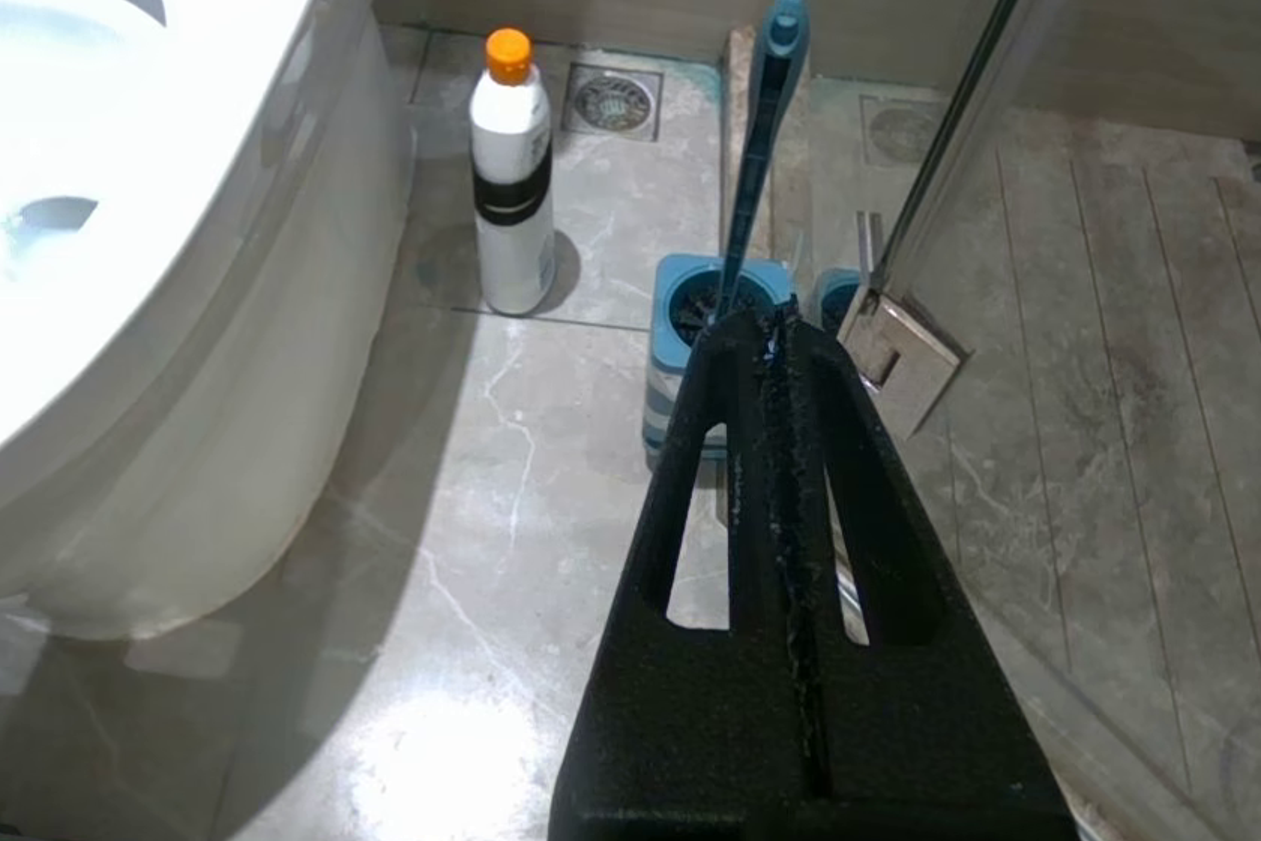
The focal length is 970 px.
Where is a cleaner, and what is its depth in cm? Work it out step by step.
Location: (514, 173)
Endpoints: (471, 172), (551, 170)
Size in pixels = sqrt((551 - 471)**2 + (172 - 170)**2) = 80 px
True size ~ 6.2 cm
Distance = focal length * true size / size in pixels = 970 * 6.2 / 80 = 75.2 cm
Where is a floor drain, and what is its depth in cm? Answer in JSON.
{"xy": [614, 101], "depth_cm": 100.9}
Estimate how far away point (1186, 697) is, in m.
0.73
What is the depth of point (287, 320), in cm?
67.0
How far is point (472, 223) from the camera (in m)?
0.91
